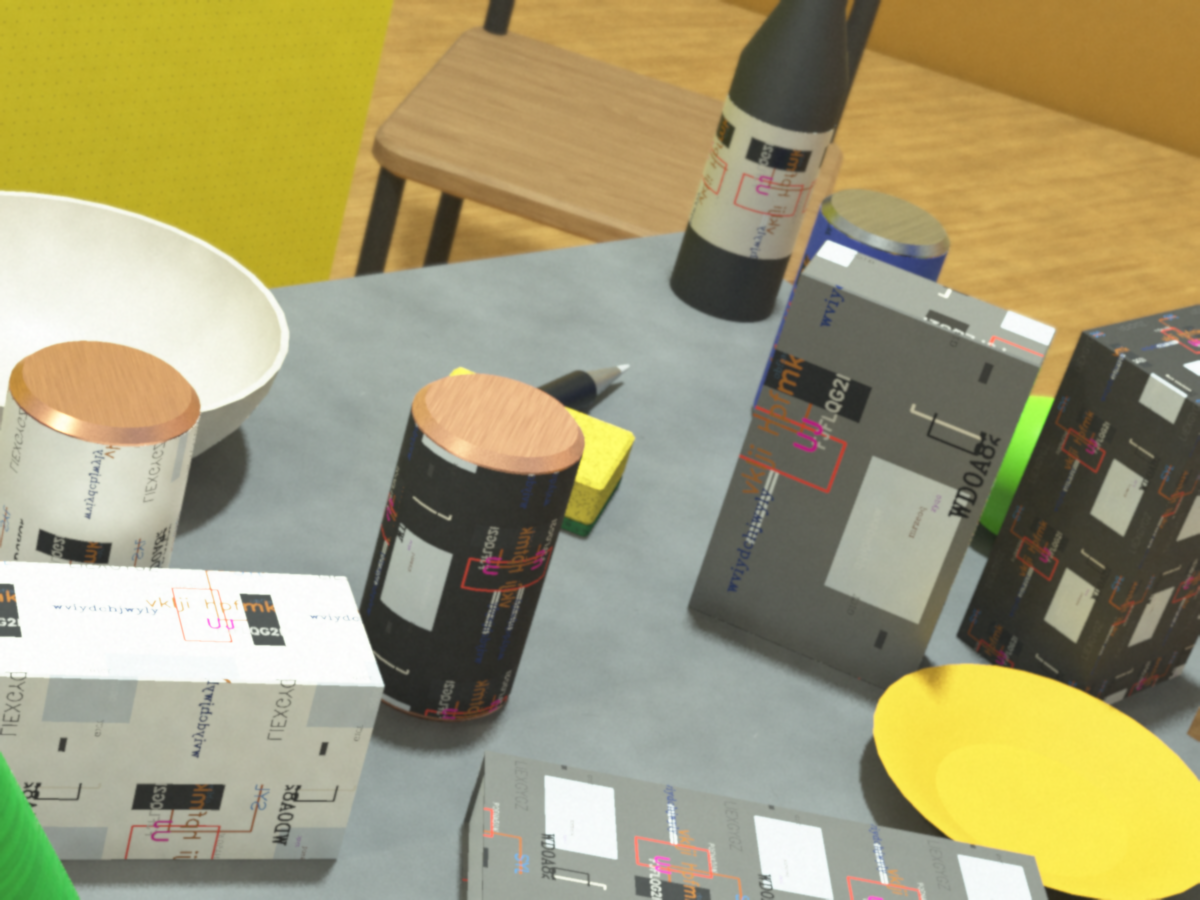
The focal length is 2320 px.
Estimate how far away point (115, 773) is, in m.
0.760
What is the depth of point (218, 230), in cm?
158.1
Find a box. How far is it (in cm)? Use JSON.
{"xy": [1104, 520], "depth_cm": 98.0}
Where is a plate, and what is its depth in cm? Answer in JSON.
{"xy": [1043, 779], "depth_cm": 96.2}
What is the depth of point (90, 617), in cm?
76.2
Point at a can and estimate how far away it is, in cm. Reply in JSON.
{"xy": [467, 543], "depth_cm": 84.8}
